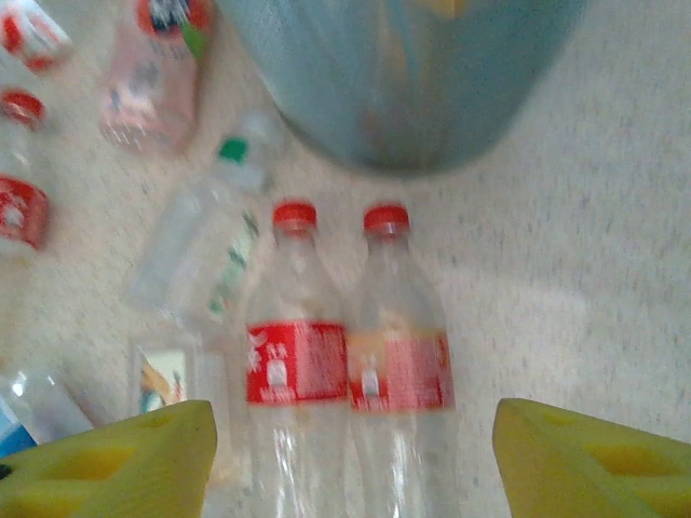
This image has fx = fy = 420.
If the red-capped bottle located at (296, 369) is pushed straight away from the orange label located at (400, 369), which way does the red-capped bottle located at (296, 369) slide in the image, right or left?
left
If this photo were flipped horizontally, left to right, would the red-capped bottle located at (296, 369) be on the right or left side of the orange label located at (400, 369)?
right
